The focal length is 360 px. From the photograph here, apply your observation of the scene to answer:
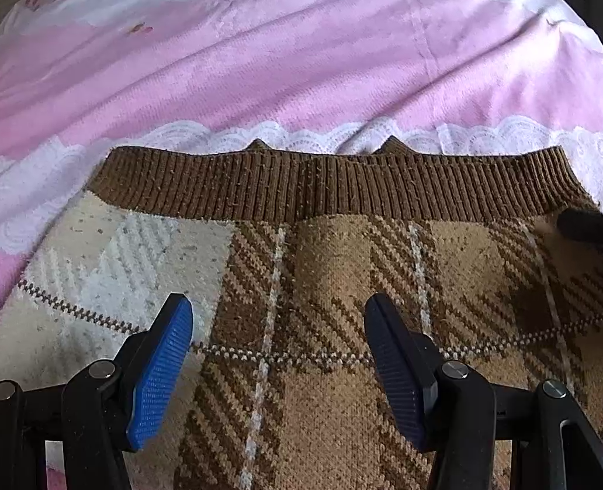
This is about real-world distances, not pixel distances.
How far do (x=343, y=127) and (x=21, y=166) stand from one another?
0.29 meters

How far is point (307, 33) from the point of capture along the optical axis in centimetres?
33.3

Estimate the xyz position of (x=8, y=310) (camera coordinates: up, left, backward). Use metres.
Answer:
(-0.042, 0.161, -0.149)

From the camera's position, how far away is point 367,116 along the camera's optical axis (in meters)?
0.28

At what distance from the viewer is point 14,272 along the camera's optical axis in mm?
204

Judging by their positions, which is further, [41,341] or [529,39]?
[529,39]

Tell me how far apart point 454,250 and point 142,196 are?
20.2 cm

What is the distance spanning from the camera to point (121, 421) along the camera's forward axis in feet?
0.21

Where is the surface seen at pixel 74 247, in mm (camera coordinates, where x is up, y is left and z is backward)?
(-4, 139, -191)

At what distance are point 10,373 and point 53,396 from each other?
0.12 metres

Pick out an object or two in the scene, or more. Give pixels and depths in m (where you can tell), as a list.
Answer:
- bed (223, 58): 0.316 m
- white lace-patterned band (487, 137)
- pink sheet (283, 47): 0.325 m

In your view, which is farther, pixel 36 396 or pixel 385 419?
pixel 385 419

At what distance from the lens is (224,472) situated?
0.416 ft

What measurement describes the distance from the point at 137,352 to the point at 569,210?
0.832 feet

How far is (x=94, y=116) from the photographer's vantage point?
0.28m

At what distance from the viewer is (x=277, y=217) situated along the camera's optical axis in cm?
21.3

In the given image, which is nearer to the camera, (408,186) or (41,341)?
(41,341)

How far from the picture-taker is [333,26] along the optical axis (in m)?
0.34
